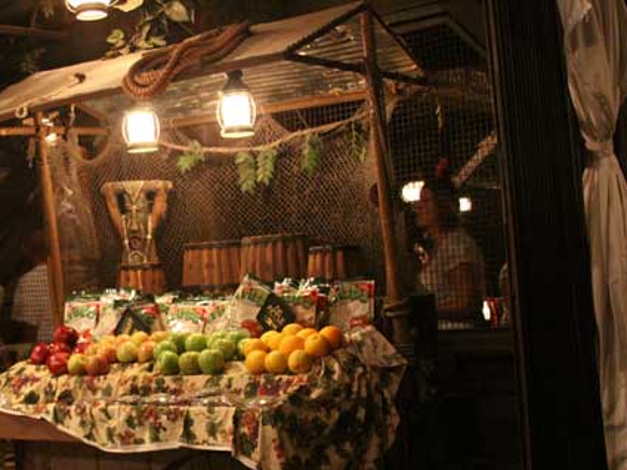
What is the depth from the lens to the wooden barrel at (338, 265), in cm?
644.5
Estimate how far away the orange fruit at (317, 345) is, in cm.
542.6
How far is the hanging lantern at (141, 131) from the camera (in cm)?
677.0
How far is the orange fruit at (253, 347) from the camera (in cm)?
568.0
